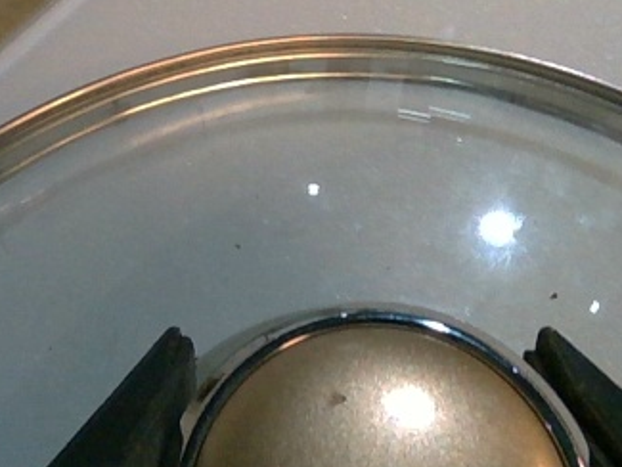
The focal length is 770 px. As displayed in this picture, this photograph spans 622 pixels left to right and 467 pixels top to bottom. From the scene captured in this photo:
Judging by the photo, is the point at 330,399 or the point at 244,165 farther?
the point at 244,165

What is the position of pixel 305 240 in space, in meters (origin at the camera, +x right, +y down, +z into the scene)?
(-0.001, 0.001, 0.183)

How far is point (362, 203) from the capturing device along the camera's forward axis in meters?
0.18

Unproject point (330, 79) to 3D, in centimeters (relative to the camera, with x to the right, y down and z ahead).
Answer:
(0.5, -4.0, 19.5)

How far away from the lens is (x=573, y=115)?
18.5 centimetres

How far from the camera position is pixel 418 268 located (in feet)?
0.58

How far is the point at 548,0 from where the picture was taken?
0.731ft

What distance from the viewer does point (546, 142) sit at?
0.18 m

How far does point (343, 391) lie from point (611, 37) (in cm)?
17.0

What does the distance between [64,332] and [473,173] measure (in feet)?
0.34

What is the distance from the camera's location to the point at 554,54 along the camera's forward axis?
0.21m

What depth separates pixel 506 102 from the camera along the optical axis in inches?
7.45

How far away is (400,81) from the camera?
19.4 cm

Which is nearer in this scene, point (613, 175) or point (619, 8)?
point (613, 175)

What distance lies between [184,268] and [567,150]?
96mm

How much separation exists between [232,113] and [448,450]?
130mm

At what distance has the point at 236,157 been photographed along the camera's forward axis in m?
0.19

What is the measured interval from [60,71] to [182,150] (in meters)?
0.05

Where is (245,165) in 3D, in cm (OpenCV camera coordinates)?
(-1.6, -1.7, 18.9)

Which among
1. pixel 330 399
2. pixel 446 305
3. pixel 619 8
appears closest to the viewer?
pixel 330 399

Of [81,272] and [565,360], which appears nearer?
[565,360]

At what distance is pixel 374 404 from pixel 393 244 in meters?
0.10

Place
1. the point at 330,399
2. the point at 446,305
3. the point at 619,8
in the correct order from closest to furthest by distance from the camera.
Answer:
the point at 330,399, the point at 446,305, the point at 619,8
